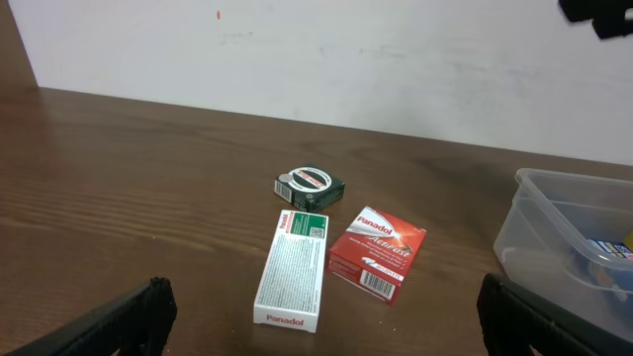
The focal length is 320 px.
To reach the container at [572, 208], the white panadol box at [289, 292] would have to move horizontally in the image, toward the right.
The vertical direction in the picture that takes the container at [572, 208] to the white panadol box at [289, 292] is down.
